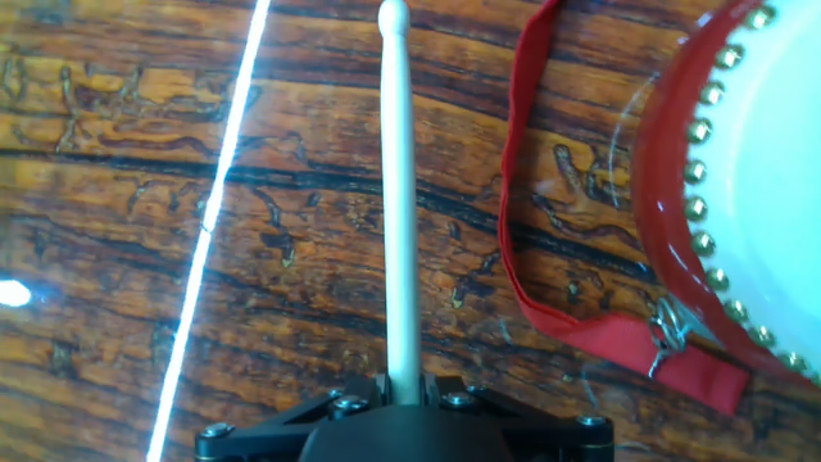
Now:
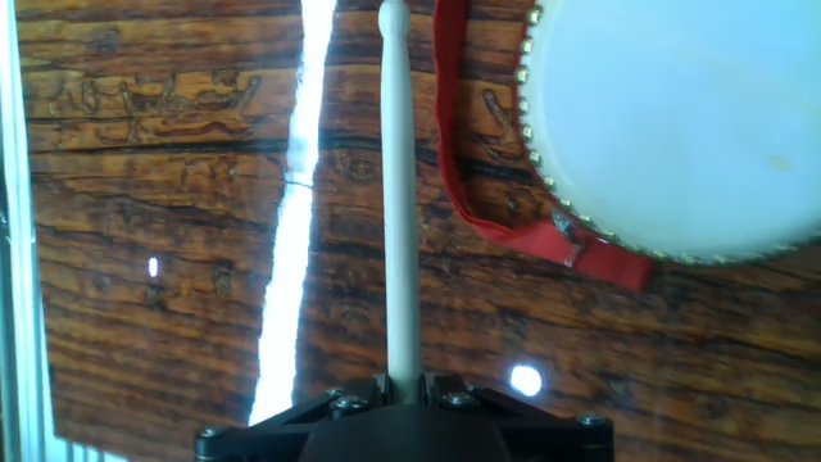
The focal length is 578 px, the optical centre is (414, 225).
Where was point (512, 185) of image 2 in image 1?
[577, 264]
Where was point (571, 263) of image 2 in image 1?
[652, 369]
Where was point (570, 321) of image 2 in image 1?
[630, 441]
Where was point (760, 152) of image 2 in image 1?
out of view
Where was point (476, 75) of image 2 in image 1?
[548, 125]
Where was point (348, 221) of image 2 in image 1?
[353, 285]
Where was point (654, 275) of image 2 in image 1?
[744, 393]
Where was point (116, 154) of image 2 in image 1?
[38, 161]
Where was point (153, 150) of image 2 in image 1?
[93, 162]
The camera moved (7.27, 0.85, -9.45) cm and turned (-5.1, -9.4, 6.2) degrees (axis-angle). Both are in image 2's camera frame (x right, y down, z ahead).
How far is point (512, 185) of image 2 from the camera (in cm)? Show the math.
In image 1: (577, 264)
Lens distortion: small
With the camera's turn undone = (577, 264) rotated by (5.1, 9.4, -6.2) degrees = (686, 189)
Disparity in x = 686 - 512 = 174 px
Pixels from centre = 686 - 414 = 272 px
Depth = (focal length * move right - pixels from centre * move ahead) / disparity = (578 * 7.27 - 272 * (-9.45)) / 174 = (4202.06 - (-2570.4)) / 174 = 6772.46 / 174 = 38.9 cm
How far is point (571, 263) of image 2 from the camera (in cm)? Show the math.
In image 1: (652, 369)
Lens distortion: small
With the camera's turn undone = (652, 369) rotated by (5.1, 9.4, -6.2) degrees = (780, 292)
Disparity in x = 780 - 571 = 209 px
Pixels from centre = 780 - 414 = 366 px
Depth = (focal length * move right - pixels from centre * move ahead) / disparity = (578 * 7.27 - 366 * (-9.45)) / 209 = (4202.06 - (-3458.7)) / 209 = 7660.76 / 209 = 36.7 cm
